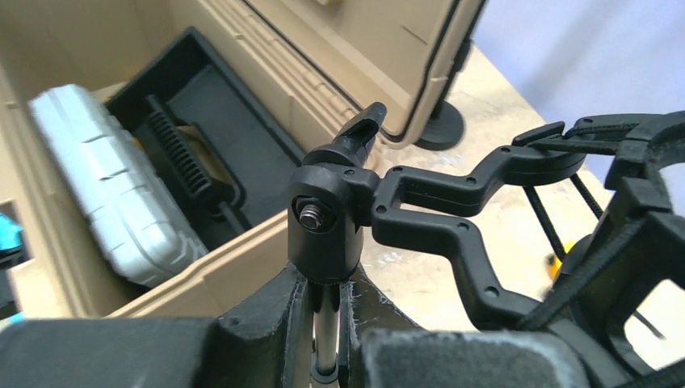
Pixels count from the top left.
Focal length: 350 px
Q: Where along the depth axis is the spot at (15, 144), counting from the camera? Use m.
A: 0.250
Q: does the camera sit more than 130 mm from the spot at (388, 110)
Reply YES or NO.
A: YES
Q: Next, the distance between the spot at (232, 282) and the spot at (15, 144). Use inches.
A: 7.5
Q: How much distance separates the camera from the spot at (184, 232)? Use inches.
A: 11.9
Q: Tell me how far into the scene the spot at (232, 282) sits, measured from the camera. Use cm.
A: 23.6
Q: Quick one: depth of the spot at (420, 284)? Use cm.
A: 40.8
